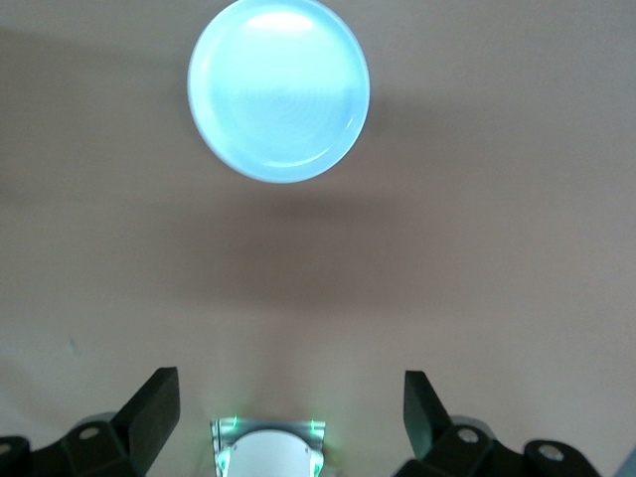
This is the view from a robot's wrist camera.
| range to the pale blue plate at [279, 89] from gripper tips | 33 centimeters |
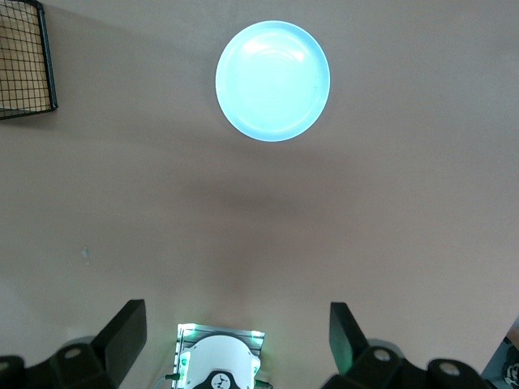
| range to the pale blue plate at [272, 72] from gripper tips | 44 centimeters |
